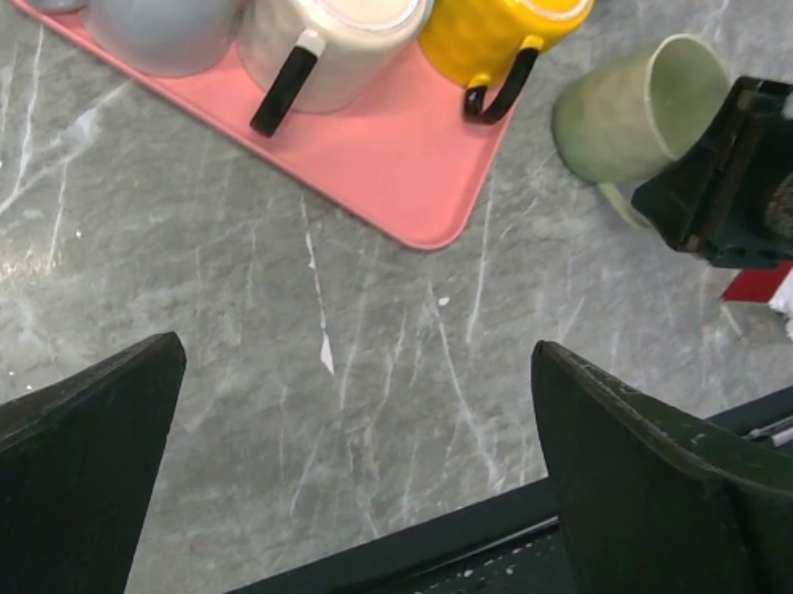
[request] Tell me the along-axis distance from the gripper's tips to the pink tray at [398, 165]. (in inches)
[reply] 9.1 inches
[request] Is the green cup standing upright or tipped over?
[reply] The green cup is tipped over on its side.
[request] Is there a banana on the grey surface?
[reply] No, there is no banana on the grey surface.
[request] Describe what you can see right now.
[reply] I see a grey marbled surface with a pink tray holding several cups, a green cup near a black gripper on the right, and dark gripper jaws at the bottom of the view.
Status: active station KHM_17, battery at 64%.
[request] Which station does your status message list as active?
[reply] Station KHM_17.
